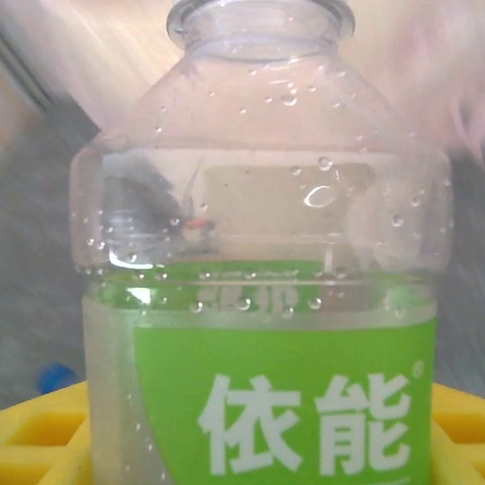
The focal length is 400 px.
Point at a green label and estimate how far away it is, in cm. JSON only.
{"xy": [249, 406], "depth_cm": 4.7}
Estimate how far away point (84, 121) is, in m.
0.67
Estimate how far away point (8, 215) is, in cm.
57.3
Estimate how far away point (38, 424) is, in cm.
6.8
